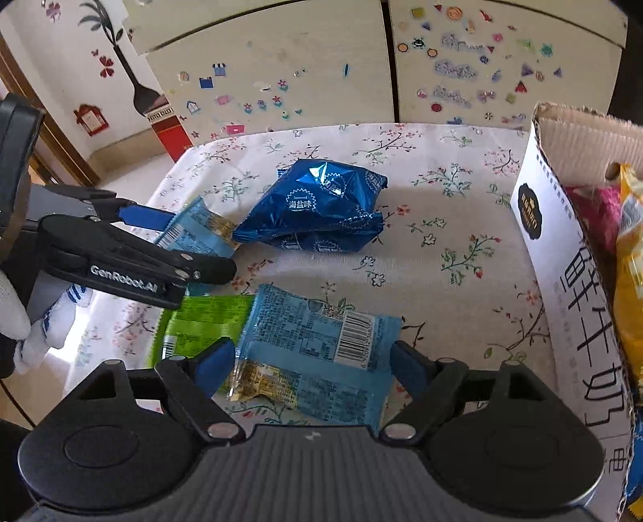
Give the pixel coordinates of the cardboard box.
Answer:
(570, 281)

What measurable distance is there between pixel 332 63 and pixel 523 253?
0.773ft

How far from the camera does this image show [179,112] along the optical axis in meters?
0.307

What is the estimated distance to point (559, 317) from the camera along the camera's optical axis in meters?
0.122

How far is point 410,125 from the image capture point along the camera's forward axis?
0.273 metres

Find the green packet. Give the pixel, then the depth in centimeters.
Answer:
(205, 321), 16.8 centimeters

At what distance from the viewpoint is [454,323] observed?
156 millimetres

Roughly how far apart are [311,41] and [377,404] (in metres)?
0.295

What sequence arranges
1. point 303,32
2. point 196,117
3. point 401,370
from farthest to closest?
point 196,117 > point 303,32 > point 401,370

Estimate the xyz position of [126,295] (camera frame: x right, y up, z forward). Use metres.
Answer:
(-0.085, -0.009, 0.117)

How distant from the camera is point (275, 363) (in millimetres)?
145

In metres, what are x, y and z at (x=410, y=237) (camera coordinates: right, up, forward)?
(0.066, 0.025, 0.195)

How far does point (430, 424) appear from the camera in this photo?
2.32 inches

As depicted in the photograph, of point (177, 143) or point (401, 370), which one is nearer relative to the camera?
point (401, 370)

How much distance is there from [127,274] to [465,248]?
196mm

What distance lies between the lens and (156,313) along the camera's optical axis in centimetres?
20.7

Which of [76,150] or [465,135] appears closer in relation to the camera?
[465,135]

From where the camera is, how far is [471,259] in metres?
0.175

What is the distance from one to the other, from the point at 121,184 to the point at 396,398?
119.1 centimetres
